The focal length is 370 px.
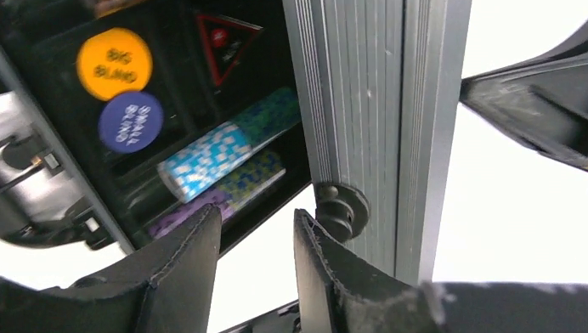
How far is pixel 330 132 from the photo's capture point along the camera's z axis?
208mm

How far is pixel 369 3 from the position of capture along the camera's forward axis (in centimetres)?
15.9

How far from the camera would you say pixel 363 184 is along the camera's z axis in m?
0.22

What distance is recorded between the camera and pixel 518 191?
2.352 feet

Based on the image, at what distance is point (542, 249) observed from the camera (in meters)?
0.70

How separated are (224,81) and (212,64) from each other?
0.78 inches

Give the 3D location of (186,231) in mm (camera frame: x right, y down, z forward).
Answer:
(-32, 19, 107)

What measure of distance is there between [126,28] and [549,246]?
769 millimetres

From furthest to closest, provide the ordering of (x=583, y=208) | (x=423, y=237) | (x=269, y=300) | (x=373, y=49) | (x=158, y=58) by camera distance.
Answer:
(x=583, y=208) > (x=269, y=300) > (x=158, y=58) > (x=423, y=237) > (x=373, y=49)

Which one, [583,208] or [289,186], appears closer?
[289,186]

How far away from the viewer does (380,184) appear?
0.700 ft

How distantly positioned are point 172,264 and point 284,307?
505mm

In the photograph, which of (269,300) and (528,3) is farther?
(528,3)

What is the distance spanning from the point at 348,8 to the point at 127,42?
0.16m

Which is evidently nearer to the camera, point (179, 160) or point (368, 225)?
point (368, 225)

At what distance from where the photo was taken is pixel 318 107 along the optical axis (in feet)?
0.66

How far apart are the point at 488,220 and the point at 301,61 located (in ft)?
2.30

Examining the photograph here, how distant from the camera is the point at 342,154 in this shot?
213 mm

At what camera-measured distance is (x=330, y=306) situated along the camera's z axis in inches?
2.22

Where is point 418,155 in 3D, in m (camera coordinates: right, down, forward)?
(0.062, -0.006, 0.190)

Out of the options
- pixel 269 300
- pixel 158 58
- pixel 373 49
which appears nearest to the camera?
pixel 373 49

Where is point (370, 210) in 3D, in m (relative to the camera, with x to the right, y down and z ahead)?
(0.046, 0.027, 0.227)

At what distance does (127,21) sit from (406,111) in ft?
0.62
